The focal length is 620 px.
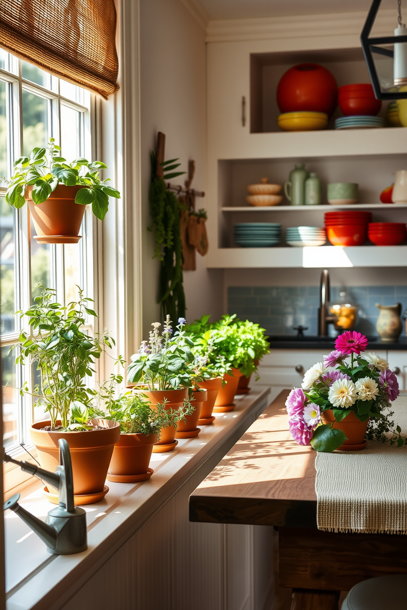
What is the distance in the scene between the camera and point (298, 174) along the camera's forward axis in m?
3.81

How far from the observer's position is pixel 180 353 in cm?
203

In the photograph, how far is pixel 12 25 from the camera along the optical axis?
59.5 inches

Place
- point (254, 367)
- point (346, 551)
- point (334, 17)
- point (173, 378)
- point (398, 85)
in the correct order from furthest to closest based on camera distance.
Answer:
point (334, 17), point (254, 367), point (173, 378), point (398, 85), point (346, 551)

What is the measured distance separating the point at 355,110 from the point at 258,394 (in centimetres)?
181

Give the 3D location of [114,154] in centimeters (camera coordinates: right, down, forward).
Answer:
(-32, -53, 219)

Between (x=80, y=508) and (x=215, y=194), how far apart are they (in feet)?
8.78

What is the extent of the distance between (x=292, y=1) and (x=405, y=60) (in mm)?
2007

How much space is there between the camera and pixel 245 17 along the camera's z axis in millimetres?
3578

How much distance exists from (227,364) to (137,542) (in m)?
1.02

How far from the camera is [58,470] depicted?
3.99 ft

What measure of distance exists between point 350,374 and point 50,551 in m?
0.89

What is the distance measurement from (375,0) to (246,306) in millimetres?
2754

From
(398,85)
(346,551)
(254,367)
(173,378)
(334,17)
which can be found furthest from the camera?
(334,17)

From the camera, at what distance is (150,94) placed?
2588 mm

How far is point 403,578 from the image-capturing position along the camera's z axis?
57.6 inches

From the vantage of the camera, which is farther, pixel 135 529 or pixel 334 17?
pixel 334 17

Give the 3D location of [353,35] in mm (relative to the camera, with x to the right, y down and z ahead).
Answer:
(856, -1543, 3535)

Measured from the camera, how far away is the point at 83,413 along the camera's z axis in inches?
60.2

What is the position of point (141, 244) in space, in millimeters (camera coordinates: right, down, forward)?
(-234, -229, 2348)

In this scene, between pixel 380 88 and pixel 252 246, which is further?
pixel 252 246

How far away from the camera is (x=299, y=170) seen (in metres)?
3.84

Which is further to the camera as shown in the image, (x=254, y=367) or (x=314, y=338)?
(x=314, y=338)
